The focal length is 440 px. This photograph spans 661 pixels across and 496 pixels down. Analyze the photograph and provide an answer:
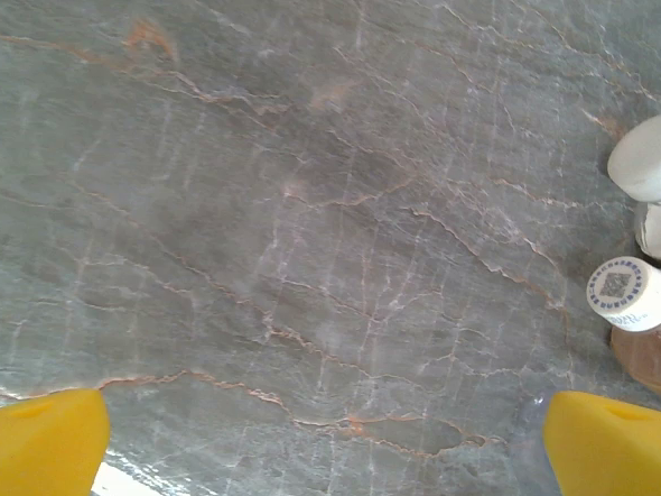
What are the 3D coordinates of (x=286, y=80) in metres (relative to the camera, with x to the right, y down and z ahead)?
(-0.019, -0.071, 0.185)

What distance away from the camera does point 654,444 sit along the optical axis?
68mm

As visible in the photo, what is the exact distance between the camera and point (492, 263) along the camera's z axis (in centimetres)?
21.8

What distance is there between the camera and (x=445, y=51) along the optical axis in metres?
0.21

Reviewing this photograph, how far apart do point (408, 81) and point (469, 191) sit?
0.195 ft

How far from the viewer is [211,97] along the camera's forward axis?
0.18 meters

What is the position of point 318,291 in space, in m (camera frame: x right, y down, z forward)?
(-0.005, 0.019, 0.190)

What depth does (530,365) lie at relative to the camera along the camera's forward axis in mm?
225

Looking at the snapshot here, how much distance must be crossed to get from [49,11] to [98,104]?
0.04m

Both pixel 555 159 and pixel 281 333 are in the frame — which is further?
pixel 555 159

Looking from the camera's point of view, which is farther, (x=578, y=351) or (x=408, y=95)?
(x=578, y=351)

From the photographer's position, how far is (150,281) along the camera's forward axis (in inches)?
6.62

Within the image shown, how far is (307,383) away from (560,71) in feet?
0.67

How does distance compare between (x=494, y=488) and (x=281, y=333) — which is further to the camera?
(x=494, y=488)

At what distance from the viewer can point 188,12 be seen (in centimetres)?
17.3

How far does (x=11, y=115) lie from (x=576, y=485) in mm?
198

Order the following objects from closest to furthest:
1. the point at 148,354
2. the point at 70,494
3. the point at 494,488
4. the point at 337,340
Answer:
1. the point at 70,494
2. the point at 148,354
3. the point at 337,340
4. the point at 494,488

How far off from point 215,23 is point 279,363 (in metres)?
0.14

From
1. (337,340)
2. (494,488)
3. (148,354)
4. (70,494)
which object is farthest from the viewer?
(494,488)

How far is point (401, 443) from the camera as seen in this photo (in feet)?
0.66

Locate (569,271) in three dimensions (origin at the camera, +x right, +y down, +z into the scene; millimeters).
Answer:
(125, 12, 233)

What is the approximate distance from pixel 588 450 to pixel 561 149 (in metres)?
0.19

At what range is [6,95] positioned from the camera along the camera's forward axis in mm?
153
